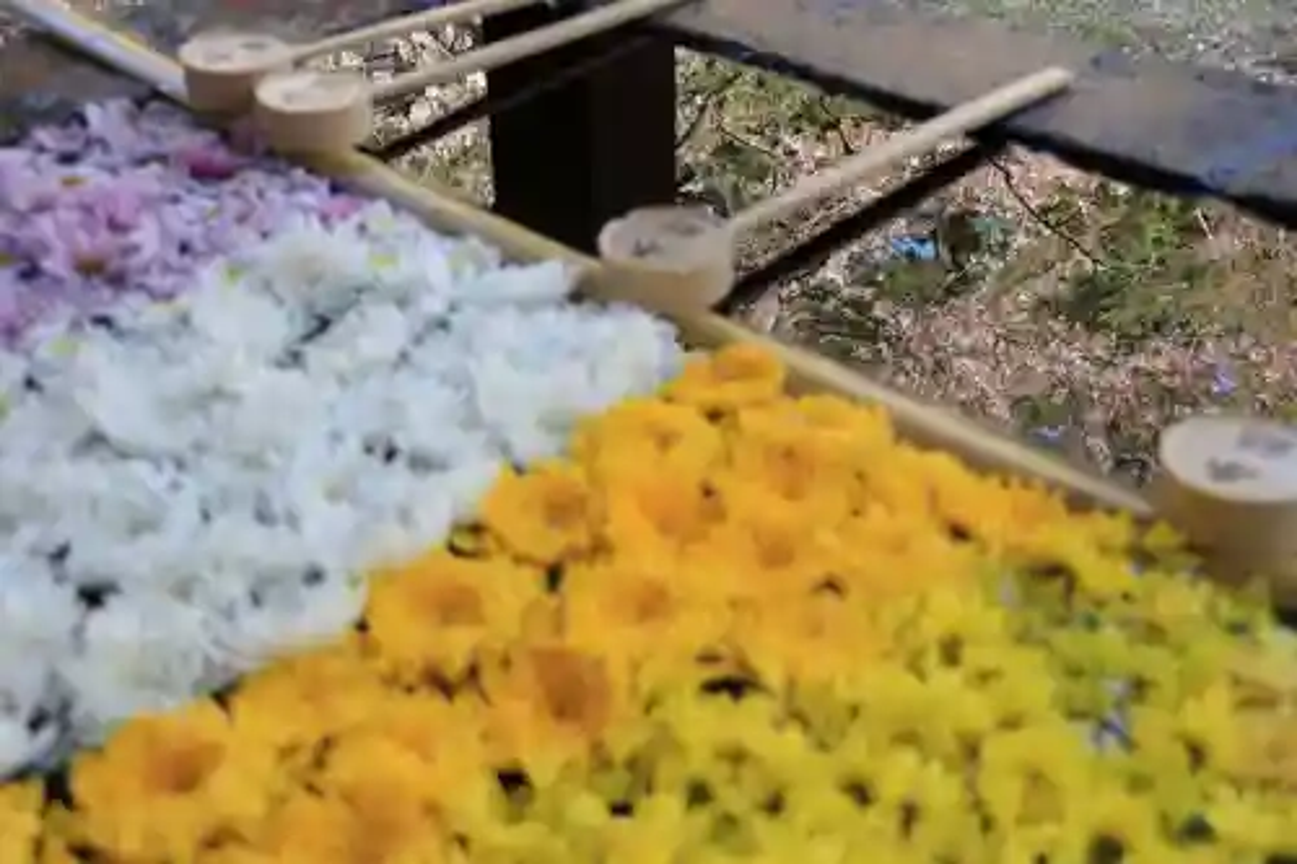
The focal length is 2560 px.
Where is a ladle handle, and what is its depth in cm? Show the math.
Position in the image: (906, 146)
Opposite edges: (732, 224), (1070, 71)
Apparent span = √((1070 - 732)² + (224 - 71)²) = 371 px
True span ≈ 21.6 cm
Depth = focal length × true span / apparent span = 2560 × 21.6 / 371 = 149.0 cm
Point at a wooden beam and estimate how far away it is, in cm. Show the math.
Position in the image: (582, 133)
Opposite edges: (564, 242), (600, 37)
Apparent span = √((600 - 564)² + (242 - 37)²) = 208 px
True span ≈ 14.4 cm
Depth = focal length × true span / apparent span = 2560 × 14.4 / 208 = 177.2 cm
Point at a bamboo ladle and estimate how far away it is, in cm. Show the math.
Position in the image: (709, 240)
Opposite edges: (605, 281), (1067, 73)
Apparent span = √((1067 - 605)² + (281 - 73)²) = 507 px
True span ≈ 27.6 cm
Depth = focal length × true span / apparent span = 2560 × 27.6 / 507 = 139.4 cm
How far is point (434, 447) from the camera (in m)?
1.281
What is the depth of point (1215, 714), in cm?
110.7
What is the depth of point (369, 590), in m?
1.190
